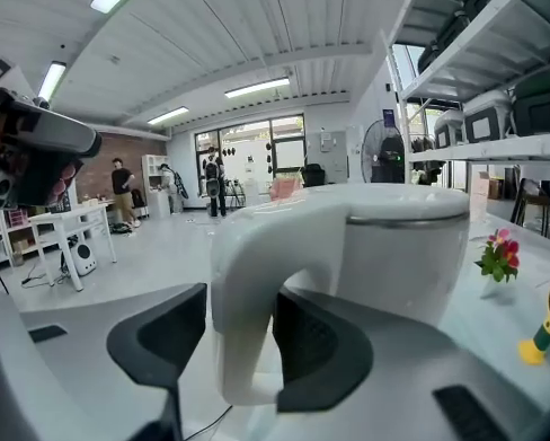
- What depth would a depth sensor at the camera report for the spot at (x=125, y=80), in m? A rough figure will do.
- 1.6m
- What depth would a depth sensor at the camera report for the spot at (x=147, y=105), in m? A rough figure will do.
- 2.5m
- What depth would a depth sensor at the camera report for the spot at (x=333, y=59), in m? A rough figure will do.
- 2.2m
- What depth would a depth sensor at the camera report for the spot at (x=215, y=51), in m? A rough figure will do.
- 1.7m
- What depth would a depth sensor at the camera report for the spot at (x=302, y=54), in m? A rough figure will do.
- 1.9m
- What depth would a depth sensor at the camera report for the spot at (x=336, y=177), in m? A rough figure will do.
- 3.7m
